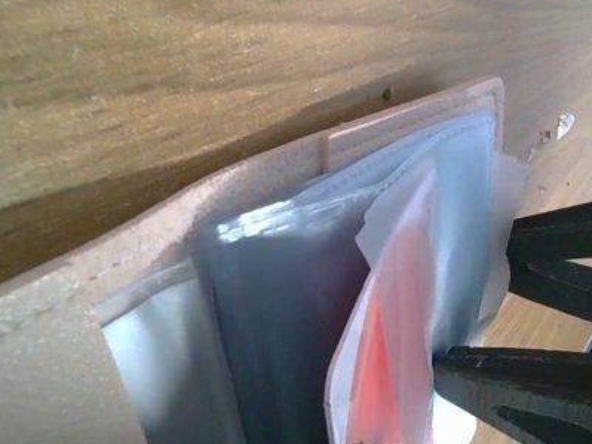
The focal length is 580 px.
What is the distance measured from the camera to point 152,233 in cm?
6.7

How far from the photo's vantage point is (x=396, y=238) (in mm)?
94

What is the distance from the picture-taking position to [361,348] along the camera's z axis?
0.08m

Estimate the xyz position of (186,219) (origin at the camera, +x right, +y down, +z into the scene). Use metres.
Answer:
(-0.013, 0.000, 0.070)

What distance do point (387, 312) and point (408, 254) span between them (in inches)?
0.45

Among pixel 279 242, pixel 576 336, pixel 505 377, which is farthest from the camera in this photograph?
pixel 576 336

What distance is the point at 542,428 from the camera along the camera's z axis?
0.12 m

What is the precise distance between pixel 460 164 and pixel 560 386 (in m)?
0.05

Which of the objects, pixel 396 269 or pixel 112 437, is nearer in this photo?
pixel 112 437

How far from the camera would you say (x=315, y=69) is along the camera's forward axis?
90mm

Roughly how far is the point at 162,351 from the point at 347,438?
3.0 centimetres

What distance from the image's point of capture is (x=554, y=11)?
6.60 inches

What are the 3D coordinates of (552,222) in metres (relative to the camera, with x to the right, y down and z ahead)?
(0.058, 0.000, 0.128)

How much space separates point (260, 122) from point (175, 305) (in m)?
0.03

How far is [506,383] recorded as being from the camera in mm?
109

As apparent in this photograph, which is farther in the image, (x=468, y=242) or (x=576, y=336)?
(x=576, y=336)

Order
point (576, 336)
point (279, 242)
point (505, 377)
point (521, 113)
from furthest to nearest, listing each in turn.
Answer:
1. point (576, 336)
2. point (521, 113)
3. point (505, 377)
4. point (279, 242)

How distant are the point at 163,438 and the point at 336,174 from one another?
4.3cm

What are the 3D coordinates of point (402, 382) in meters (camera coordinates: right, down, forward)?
(0.020, 0.030, 0.105)

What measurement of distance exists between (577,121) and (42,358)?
0.662ft

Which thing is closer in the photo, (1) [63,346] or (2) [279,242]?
(1) [63,346]

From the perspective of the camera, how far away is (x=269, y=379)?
0.08m

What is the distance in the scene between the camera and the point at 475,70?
0.13 metres
